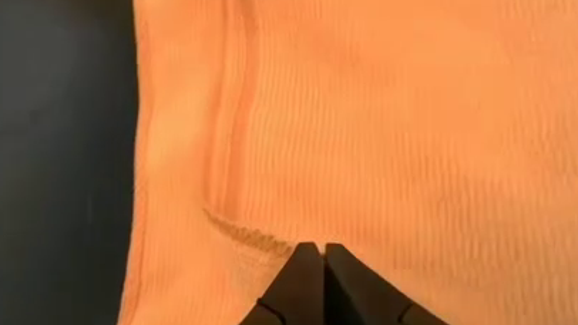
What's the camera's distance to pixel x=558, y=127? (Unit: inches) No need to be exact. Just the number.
5
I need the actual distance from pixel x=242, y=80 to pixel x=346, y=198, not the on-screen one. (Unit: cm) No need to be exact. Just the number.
6
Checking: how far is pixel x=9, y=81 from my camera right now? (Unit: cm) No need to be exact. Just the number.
22
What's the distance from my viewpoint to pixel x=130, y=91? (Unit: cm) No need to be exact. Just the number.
19
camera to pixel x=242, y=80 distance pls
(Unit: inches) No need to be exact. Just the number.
6
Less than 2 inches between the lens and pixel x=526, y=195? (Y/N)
N
